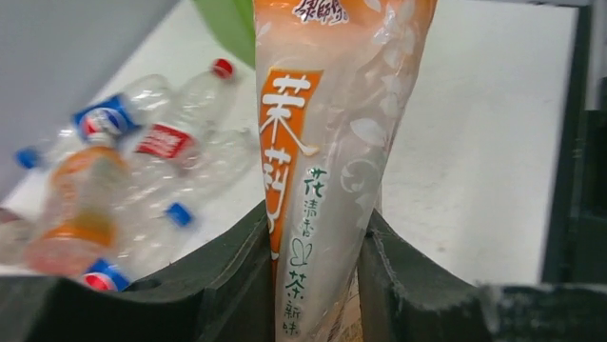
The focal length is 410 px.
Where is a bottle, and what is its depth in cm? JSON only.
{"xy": [117, 115], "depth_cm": 58.2}
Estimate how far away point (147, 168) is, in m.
0.51
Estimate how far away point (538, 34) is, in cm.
59.2
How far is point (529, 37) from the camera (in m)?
0.59
